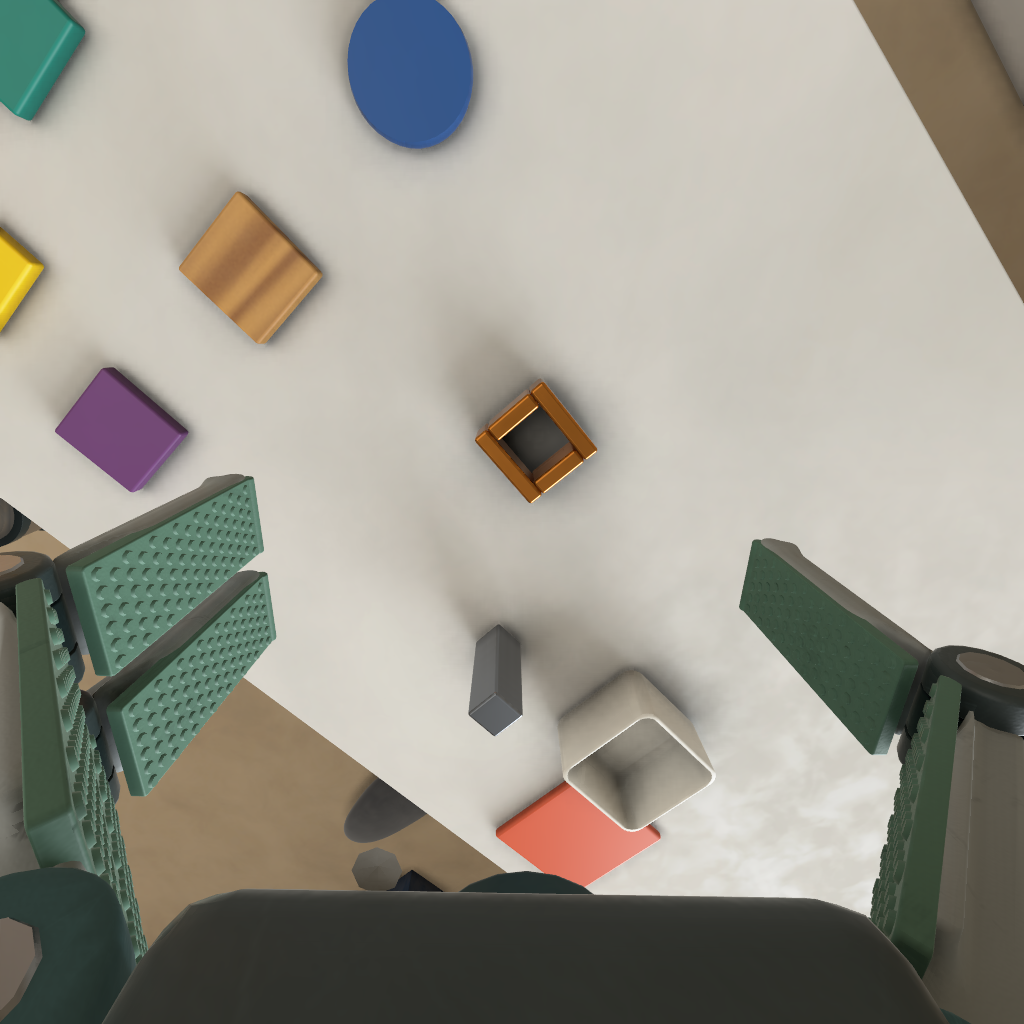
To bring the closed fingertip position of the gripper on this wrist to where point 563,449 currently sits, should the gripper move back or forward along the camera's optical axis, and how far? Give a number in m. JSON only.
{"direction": "forward", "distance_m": 0.139}

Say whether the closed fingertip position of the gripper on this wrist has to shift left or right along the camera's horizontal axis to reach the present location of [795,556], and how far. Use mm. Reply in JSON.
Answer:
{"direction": "right", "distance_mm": 89}

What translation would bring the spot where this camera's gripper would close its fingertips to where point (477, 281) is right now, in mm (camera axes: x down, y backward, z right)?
(-150, -115, -18)

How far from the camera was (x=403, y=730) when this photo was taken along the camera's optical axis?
39.6 centimetres

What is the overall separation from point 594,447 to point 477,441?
6.8 centimetres

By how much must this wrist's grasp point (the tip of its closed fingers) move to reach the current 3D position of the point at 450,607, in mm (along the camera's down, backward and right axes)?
(48, -185, -42)

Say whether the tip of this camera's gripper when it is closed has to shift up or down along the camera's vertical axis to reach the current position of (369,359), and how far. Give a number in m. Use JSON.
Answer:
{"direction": "up", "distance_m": 0.110}

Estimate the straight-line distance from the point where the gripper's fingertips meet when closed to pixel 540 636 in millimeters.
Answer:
207

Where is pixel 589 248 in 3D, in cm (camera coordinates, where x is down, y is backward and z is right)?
(-14.7, -28.4, 4.3)

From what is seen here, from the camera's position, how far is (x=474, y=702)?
0.30m

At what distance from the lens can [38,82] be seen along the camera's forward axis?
25.1cm

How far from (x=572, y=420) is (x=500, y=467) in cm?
5.0

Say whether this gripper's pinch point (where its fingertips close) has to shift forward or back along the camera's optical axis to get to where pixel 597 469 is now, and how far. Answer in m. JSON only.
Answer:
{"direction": "forward", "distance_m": 0.152}

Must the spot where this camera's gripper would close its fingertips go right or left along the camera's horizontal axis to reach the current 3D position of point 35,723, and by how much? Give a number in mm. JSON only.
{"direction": "left", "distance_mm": 56}

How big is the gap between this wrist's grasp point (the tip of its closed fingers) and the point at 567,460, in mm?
137

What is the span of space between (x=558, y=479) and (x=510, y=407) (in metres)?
0.05

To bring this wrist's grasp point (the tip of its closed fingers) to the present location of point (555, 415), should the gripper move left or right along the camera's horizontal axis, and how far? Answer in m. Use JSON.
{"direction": "right", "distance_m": 0.026}

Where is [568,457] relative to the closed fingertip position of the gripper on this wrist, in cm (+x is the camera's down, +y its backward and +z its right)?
(-5.1, -12.3, 3.5)

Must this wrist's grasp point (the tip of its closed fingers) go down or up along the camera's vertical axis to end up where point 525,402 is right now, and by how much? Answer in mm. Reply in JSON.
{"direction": "up", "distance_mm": 81}

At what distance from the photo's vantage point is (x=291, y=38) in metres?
0.25
